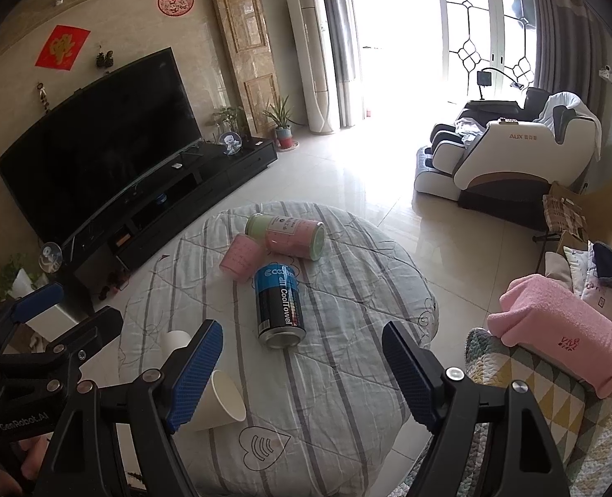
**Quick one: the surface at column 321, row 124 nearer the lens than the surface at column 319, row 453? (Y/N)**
N.

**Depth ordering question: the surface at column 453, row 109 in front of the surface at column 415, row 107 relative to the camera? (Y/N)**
Y.

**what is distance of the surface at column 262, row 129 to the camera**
Depth: 2.28 m.

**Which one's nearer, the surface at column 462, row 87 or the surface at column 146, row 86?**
The closer one is the surface at column 146, row 86.

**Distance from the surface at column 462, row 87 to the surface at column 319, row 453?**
Estimated: 2.83 m.

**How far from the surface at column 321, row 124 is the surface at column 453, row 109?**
Roughly 1.43 m.

